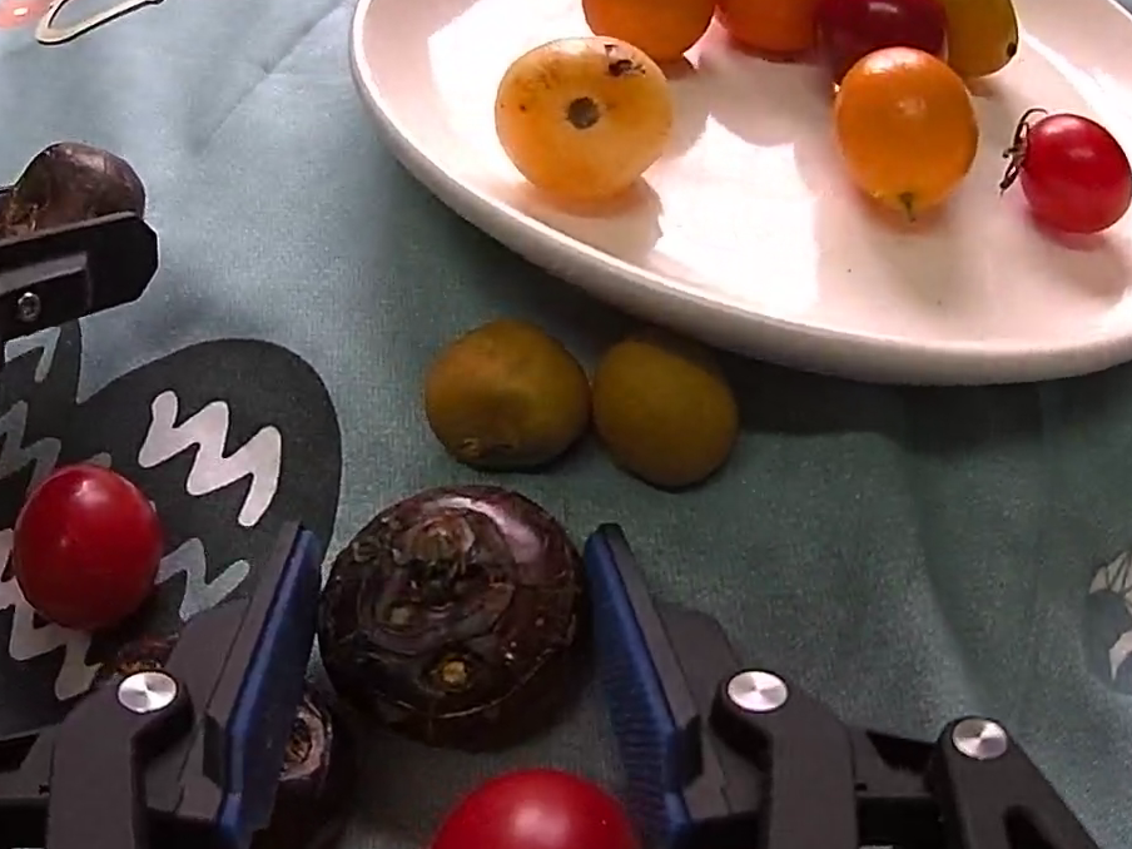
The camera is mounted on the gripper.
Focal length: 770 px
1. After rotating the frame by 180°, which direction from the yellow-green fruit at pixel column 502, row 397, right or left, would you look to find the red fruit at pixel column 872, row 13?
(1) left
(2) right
(1) left
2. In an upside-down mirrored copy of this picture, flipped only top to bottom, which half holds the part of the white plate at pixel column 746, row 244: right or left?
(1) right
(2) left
(1) right
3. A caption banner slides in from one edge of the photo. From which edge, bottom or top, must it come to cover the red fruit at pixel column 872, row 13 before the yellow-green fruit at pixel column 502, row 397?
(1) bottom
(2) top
(2) top
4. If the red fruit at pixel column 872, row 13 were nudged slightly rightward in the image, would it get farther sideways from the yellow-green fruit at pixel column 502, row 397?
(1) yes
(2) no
(1) yes
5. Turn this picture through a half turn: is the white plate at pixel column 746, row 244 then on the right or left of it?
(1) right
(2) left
(2) left
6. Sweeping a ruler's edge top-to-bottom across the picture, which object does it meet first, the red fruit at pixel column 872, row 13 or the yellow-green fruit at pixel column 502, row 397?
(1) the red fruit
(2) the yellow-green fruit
(1) the red fruit
